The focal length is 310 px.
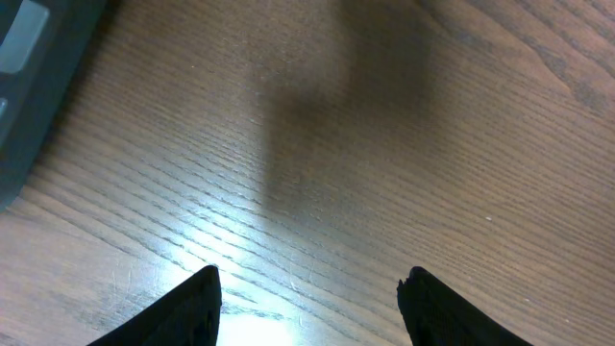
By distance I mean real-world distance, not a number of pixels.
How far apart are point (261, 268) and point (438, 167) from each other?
0.116 m

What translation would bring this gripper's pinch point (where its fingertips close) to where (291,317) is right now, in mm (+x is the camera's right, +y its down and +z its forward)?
(-9, 50, 85)

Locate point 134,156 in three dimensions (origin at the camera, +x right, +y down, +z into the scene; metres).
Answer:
(-0.093, -0.009, 0.165)

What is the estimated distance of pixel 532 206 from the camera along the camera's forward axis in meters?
0.184

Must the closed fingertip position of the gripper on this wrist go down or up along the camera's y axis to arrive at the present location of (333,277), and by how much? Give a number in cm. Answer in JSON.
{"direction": "down", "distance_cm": 2.6}

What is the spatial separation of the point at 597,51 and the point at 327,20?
0.513 feet

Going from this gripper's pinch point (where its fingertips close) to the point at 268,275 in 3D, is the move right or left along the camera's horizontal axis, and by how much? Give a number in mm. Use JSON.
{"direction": "left", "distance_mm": 22}

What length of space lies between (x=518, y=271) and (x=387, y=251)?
0.083 meters

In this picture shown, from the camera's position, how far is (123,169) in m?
0.165

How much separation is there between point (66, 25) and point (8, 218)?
0.109 metres

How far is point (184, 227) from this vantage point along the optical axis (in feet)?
0.560

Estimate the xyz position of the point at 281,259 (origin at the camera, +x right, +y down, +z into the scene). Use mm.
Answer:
(-16, 48, 176)

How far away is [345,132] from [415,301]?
4.11 inches

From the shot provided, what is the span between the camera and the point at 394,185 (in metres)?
0.177

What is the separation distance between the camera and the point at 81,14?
137 mm

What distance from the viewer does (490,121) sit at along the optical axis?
0.581 ft

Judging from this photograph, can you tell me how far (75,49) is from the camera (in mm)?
146

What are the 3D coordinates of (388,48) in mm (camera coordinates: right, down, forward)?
(43, -68, 169)

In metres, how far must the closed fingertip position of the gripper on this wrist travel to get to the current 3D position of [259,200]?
0.083

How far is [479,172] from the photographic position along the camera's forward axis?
0.180m

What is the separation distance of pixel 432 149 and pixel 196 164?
0.131m

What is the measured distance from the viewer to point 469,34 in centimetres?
17.1
